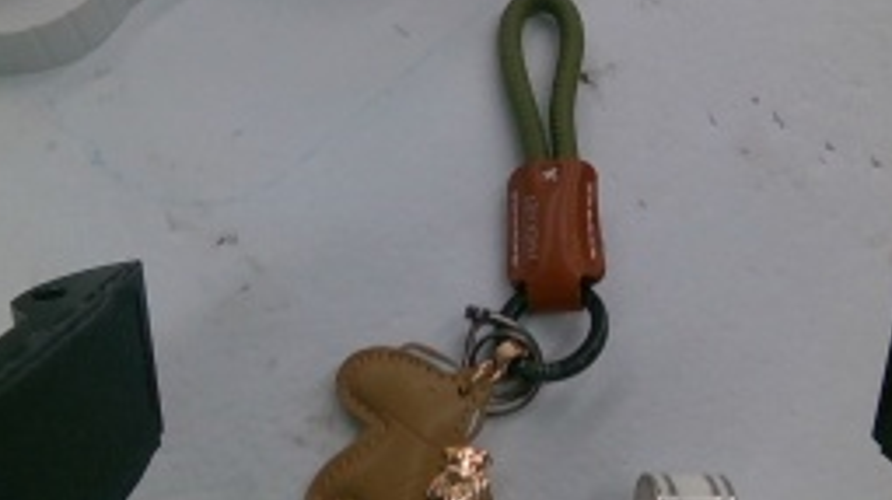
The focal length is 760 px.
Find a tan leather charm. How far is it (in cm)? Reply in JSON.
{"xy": [400, 484], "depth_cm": 16.6}
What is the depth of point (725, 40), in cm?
23.8
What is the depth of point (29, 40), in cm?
20.5
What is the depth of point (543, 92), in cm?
22.3
